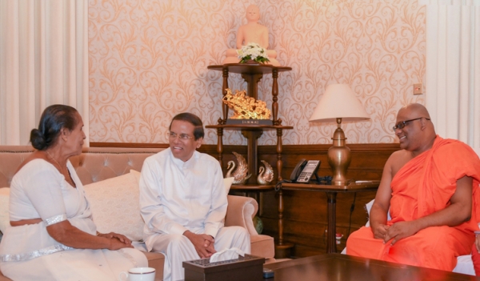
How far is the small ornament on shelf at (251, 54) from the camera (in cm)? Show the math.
Opposite edges: (237, 52), (266, 53)
Actual size across the line of sight ≈ 27.3 cm
Apparent size = √((266 - 237)² + (53 - 52)²) = 29 px
Focal length ≈ 510 px
Distance = focal length × actual size / apparent size = 510 × 27.3 / 29 = 480.1 cm
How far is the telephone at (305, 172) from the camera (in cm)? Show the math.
Opposite edges: (290, 175), (317, 175)
Actual size across the line of sight ≈ 22.6 cm
Apparent size = 317 - 290 = 27 px
Distance = focal length × actual size / apparent size = 510 × 22.6 / 27 = 426.9 cm
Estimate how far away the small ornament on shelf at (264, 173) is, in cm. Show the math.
Opposite edges: (263, 160), (263, 184)
Actual size across the line of sight ≈ 23.3 cm
Apparent size = 184 - 160 = 24 px
Distance = focal length × actual size / apparent size = 510 × 23.3 / 24 = 495.1 cm
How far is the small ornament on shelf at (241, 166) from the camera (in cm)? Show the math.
Opposite edges: (235, 151), (235, 183)
Actual size across the line of sight ≈ 30.3 cm
Apparent size = 183 - 151 = 32 px
Distance = focal length × actual size / apparent size = 510 × 30.3 / 32 = 482.9 cm
